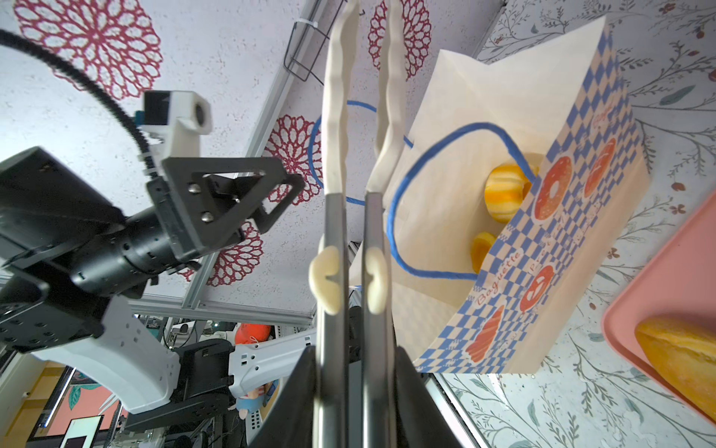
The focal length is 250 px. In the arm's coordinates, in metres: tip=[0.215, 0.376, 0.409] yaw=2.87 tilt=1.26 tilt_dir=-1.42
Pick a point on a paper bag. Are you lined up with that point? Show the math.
Paper bag: pixel (488, 325)
Going straight down, the gripper lands at: (609, 381)
Gap right in the image ≈ -0.025 m
Gap up in the image ≈ 0.037 m
Image right, in the arm's axes = (cos(yaw), sin(yaw)) = (cos(2.87), sin(2.87)) = (-0.963, 0.268)
Image up, in the arm's axes = (-sin(yaw), cos(yaw)) = (-0.268, -0.963)
Move = gap right * image right + gap up * image up = -0.025 * (-0.963, 0.268) + 0.037 * (-0.268, -0.963) = (0.014, -0.042) m
Goal = tip + move = (0.215, 0.376) + (0.014, -0.042) = (0.229, 0.334) m
Length of the move = sqrt(0.014^2 + (-0.042)^2) = 0.044 m
Lined up (within 0.02 m)? 0.044 >= 0.02, so no
